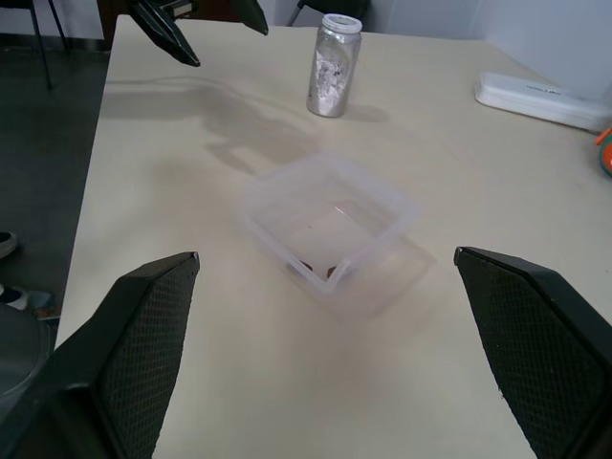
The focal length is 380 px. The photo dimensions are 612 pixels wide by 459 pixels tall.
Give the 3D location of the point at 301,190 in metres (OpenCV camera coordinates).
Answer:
(0.003, -0.035, 0.371)

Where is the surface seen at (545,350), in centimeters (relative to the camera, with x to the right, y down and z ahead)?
(4.5, 2.3, 6.7)

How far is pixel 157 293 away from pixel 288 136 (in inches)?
15.43

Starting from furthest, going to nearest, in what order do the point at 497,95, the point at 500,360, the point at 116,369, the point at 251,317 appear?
the point at 497,95 → the point at 251,317 → the point at 500,360 → the point at 116,369

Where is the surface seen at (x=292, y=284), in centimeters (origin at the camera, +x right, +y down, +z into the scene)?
(-0.5, 4.3, 28.3)

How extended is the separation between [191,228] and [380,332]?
0.17 metres

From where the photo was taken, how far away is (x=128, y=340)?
62mm

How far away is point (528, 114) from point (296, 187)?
456 mm

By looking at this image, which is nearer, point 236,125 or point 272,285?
point 272,285

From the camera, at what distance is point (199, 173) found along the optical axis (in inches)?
14.54

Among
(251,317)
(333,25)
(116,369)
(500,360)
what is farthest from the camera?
(333,25)

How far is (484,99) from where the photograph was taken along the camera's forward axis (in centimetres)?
60.9

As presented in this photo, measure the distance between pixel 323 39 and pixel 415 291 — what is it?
0.993 feet

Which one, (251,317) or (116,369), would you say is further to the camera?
(251,317)

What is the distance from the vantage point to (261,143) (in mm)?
425

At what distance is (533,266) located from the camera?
0.258 feet

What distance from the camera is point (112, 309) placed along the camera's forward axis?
0.07 m

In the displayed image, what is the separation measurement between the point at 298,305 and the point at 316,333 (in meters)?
0.03

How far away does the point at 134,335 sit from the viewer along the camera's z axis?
0.209 ft

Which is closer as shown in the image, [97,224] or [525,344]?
[525,344]

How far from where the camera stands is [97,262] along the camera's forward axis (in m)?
0.28

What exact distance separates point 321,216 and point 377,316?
0.367 feet

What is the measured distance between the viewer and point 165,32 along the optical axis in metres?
0.30
